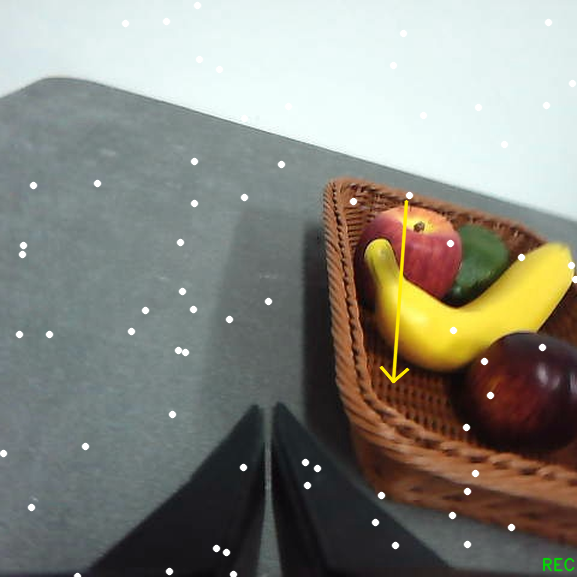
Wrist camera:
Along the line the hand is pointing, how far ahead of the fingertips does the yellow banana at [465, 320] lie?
19.1 cm
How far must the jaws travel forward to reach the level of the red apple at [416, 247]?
22.7 cm
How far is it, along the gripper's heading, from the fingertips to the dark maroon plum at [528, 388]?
13.6 cm
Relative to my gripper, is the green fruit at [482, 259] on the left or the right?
Right
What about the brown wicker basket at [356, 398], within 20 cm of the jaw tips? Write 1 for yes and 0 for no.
1
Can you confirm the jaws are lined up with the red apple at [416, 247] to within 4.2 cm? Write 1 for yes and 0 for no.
0
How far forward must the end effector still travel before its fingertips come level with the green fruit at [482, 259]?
27.2 cm
